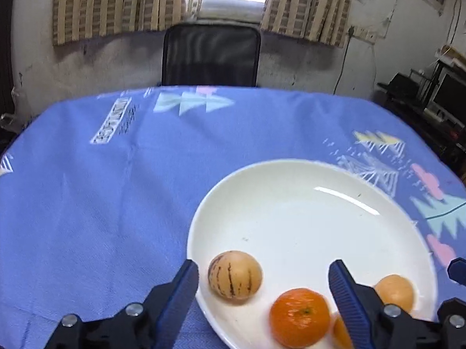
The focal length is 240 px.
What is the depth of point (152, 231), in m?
0.22
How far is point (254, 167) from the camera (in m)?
0.27
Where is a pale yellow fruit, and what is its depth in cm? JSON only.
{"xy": [235, 276], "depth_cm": 16.7}
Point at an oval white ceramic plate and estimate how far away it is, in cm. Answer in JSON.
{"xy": [300, 216], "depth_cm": 27.0}
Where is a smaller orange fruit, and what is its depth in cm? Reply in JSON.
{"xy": [300, 314], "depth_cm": 14.8}
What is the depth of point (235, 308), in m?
0.18
